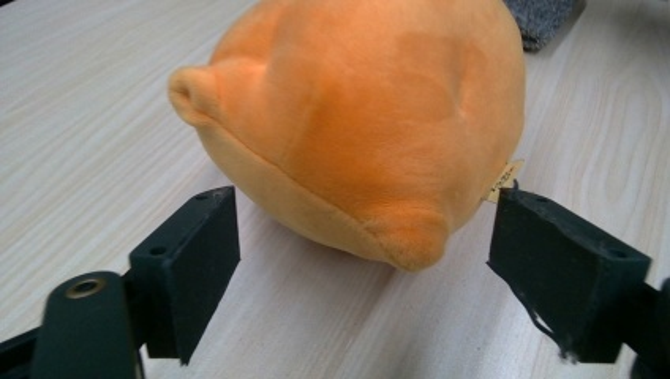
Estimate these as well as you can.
Query: Along the viewing direction, how far away is the point at [504, 234], in mm?
Result: 91 mm
Query: For the point at [304, 326] and the plush at pixel [372, 119], whose distance to the camera is larger?
Result: the point at [304, 326]
Query: From where the camera stands, is the point at [212, 86] or the point at [580, 135] closer?
Result: the point at [212, 86]
Query: Does the point at [599, 296] appear closer to the camera than the point at [334, 65] in this picture? Return a boolean.
Result: true
Query: quick q: the point at [297, 182] under 180 mm from the cam? Return a boolean.
Result: true
Query: Based on this photo, what's the distance between the point at [580, 135] and the plush at pixel [372, 119], in mm?
Result: 176 mm
Query: Give me the direct distance from the point at [297, 182] to the point at [599, 296]. I need it in mm.
Result: 82 mm
